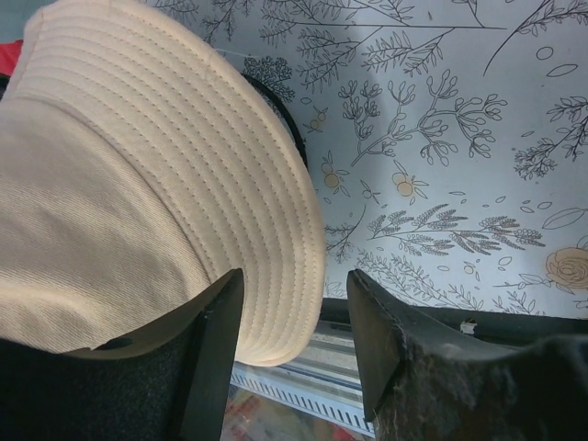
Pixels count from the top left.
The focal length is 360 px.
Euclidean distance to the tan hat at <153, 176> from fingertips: 7.2 centimetres
